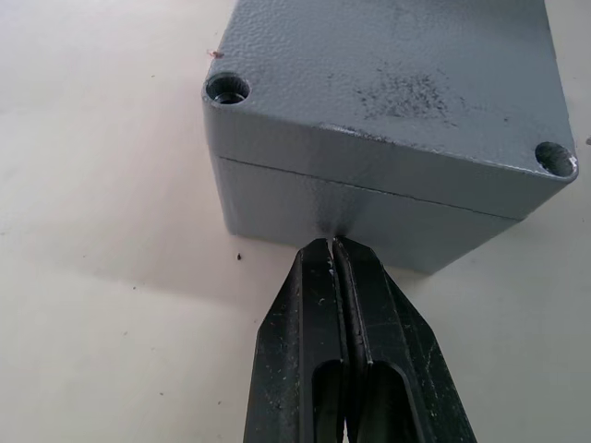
Operator: What's the straight distance from pixel (310, 49) over to the lid at (397, 75)?
Robot: Roughly 18 mm.
Operator: Please tell me the depth of the lid at (397, 75) as seen from the camera.
Robot: Roughly 72 mm.
Operator: Give the 3D distance separating pixel (207, 269) and pixel (559, 144).
Robot: Roughly 86 mm.
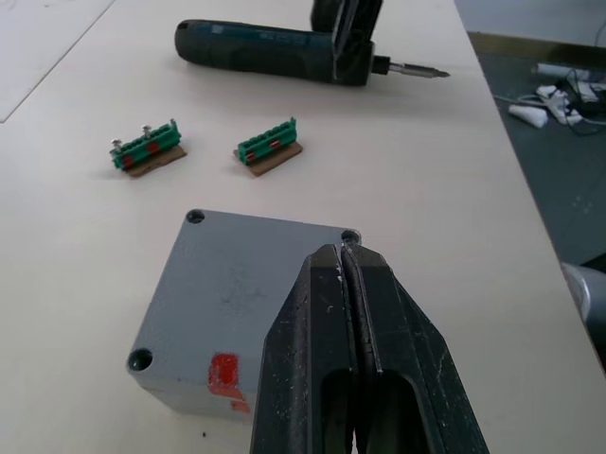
Operator: What's the straight distance from the box at (228, 302) over to pixel (118, 180)?
Robot: Roughly 151 mm.
Operator: Please tell me the depth of the box at (228, 302) as seen from the camera.
Robot: Roughly 131 mm.
Operator: Give the 3D distance separating pixel (185, 61) and pixel (233, 186).
Robot: Roughly 153 mm.
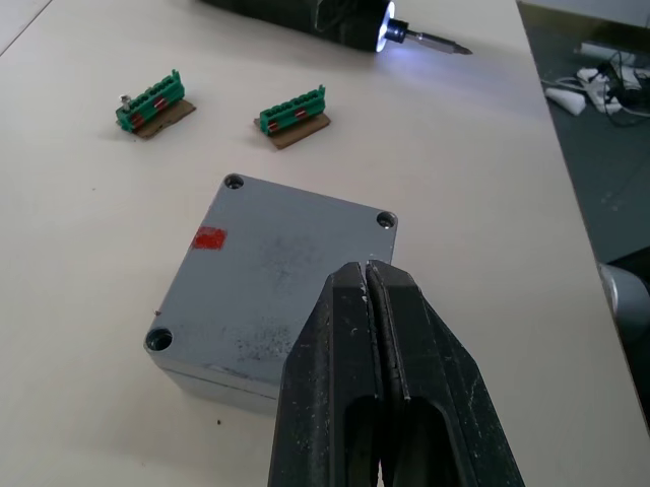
Operator: What's the straight distance from pixel (191, 422) over to the lid at (274, 274)?
Robot: Roughly 70 mm.
Operator: Please tell me the depth of the lid at (274, 274) as seen from the camera.
Robot: Roughly 134 mm.
Operator: Give the 3D distance separating pixel (394, 339) and pixel (586, 304).
Robot: Roughly 183 mm.
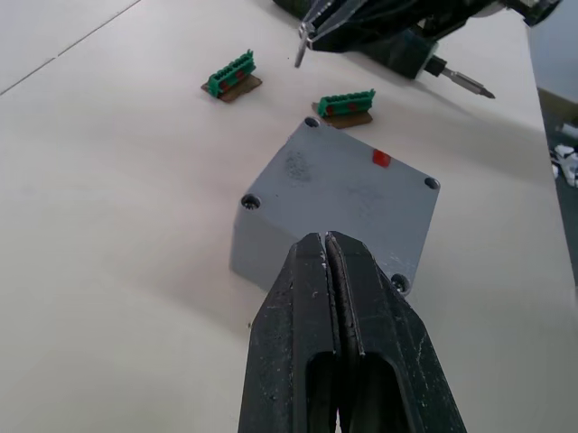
Operator: What's the straight distance from pixel (183, 342) over to the lid at (348, 179)?
Robot: Roughly 99 mm.
Operator: Please tell me the depth of pixel (183, 342) as seen from the camera.
Robot: Roughly 150 mm.
Operator: Give the 3D distance separating pixel (314, 273) and pixel (325, 46).
Robot: Roughly 155 mm.
